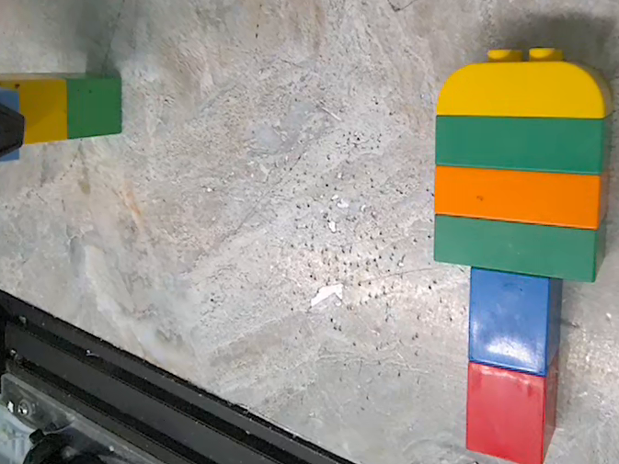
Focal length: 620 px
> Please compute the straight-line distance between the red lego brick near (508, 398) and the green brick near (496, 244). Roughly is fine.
6 cm
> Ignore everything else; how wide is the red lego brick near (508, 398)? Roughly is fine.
3 cm
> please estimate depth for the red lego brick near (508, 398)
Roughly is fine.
26 cm
